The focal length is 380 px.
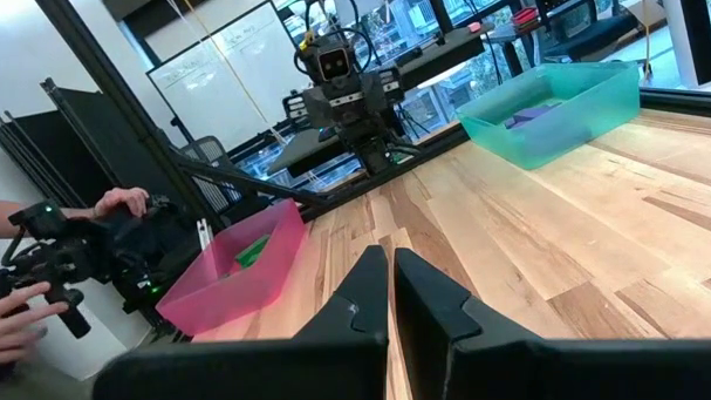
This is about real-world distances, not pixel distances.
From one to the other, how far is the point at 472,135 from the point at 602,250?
398mm

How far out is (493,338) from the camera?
59mm

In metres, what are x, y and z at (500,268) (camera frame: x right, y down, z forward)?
(0.143, 0.067, 0.370)

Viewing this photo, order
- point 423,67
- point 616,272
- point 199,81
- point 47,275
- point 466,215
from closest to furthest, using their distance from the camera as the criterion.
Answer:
point 616,272 → point 466,215 → point 47,275 → point 423,67 → point 199,81

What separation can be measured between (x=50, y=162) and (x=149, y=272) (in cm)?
230.3

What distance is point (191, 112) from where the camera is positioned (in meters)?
3.27

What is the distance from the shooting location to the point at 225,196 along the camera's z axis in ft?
9.28

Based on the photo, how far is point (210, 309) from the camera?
1.823ft

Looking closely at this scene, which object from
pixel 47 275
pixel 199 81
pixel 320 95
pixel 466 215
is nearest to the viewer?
pixel 466 215

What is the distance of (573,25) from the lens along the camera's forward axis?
2.77 m

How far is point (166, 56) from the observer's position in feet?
11.02

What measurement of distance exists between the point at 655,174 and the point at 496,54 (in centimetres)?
260.8

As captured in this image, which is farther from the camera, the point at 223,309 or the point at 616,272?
the point at 223,309

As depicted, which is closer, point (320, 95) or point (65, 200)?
point (320, 95)

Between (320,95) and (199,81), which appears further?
(199,81)

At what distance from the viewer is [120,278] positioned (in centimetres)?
82.6

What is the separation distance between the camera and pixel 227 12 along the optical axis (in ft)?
10.63

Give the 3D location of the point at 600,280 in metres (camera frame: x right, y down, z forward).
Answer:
(0.195, 0.065, 0.297)

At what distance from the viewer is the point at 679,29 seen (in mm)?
1987

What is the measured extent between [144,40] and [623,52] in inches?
155.70

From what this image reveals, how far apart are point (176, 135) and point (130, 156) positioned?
72.4 centimetres

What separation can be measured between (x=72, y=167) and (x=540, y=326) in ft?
10.25

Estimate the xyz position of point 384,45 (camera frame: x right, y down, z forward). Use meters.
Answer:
(0.251, -1.316, 3.216)
